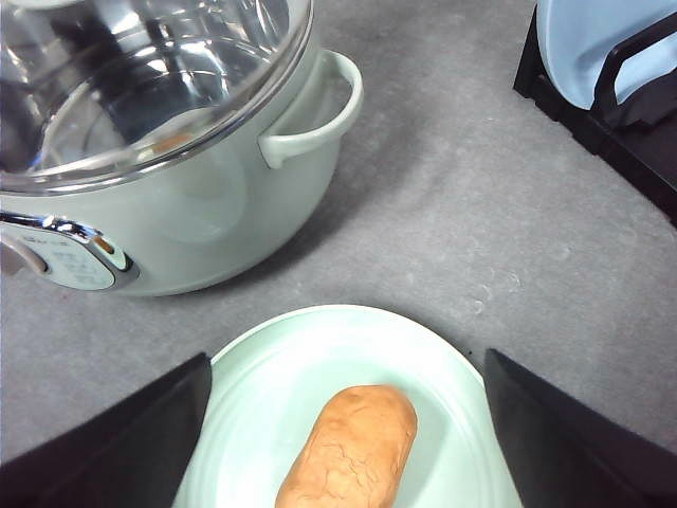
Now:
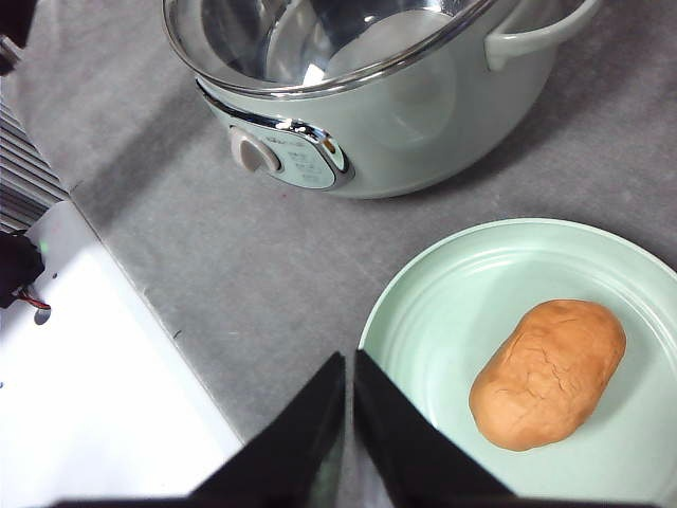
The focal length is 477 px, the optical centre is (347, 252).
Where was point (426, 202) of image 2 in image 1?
[229, 294]
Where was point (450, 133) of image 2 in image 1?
[239, 227]
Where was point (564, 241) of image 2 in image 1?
[359, 325]
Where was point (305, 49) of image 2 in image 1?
[88, 143]
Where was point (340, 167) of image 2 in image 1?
[119, 266]
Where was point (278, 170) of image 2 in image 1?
[45, 272]
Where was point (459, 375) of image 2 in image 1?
[268, 482]
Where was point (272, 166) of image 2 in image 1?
[36, 268]
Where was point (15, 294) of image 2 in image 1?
out of view
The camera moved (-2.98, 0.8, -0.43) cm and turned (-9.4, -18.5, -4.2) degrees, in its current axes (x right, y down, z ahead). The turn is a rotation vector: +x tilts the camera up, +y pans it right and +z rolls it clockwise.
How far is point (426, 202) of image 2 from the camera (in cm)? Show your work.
Match in image 1: (229, 294)
Lens distortion: small
Without the rotation = (229, 294) rotated by (9.4, 18.5, 4.2) degrees = (386, 212)
Parallax in x = 386 - 426 = -40 px
Pixels from centre = 386 - 347 = 39 px
Depth = (focal length * move right - pixels from centre * move ahead) / parallax = (477 * (-2.98) - 39 * (-0.43)) / (-40) = (-1421.46 - (-16.77)) / (-40) = -1404.69 / (-40) = 35.1 cm
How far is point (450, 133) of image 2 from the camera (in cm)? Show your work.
Match in image 1: (239, 227)
Lens distortion: small
Without the rotation = (239, 227) rotated by (9.4, 18.5, 4.2) degrees = (400, 146)
Parallax in x = 400 - 450 = -50 px
Pixels from centre = 400 - 347 = 53 px
Depth = (focal length * move right - pixels from centre * move ahead) / parallax = (477 * (-2.98) - 53 * (-0.43)) / (-50) = (-1421.46 - (-22.79)) / (-50) = -1398.67 / (-50) = 28.0 cm
